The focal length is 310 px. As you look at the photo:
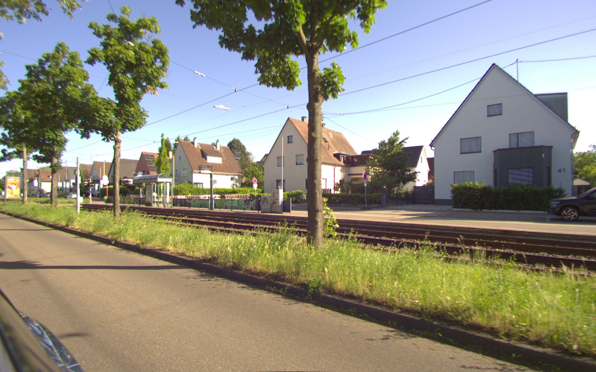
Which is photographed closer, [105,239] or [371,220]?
[105,239]

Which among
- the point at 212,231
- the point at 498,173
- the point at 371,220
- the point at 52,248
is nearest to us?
the point at 52,248

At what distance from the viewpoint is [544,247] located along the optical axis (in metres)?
7.74

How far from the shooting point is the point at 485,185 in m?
25.6

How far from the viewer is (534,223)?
15232 mm

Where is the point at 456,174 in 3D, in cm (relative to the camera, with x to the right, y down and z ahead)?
(1426, -86, 2714)

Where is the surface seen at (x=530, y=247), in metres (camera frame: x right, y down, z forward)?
(6.05, 1.55, 7.91)

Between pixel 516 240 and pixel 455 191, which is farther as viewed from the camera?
pixel 455 191

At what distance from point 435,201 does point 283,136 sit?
807 inches

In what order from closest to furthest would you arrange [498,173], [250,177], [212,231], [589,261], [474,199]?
1. [589,261]
2. [212,231]
3. [474,199]
4. [498,173]
5. [250,177]

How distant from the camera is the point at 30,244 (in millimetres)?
9458

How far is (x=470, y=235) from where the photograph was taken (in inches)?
396

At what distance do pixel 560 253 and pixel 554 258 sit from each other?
158 cm

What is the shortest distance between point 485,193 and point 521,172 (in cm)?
500

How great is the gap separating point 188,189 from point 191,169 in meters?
7.10

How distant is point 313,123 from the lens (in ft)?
19.3

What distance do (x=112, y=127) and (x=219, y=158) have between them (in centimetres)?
4979

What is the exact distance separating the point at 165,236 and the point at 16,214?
17891 millimetres

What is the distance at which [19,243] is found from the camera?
975 cm

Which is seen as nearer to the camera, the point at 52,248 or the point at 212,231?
the point at 52,248

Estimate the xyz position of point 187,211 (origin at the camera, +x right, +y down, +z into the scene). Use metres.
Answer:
(-8.46, 2.10, 24.86)

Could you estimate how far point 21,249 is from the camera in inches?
338

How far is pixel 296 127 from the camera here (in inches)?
1603
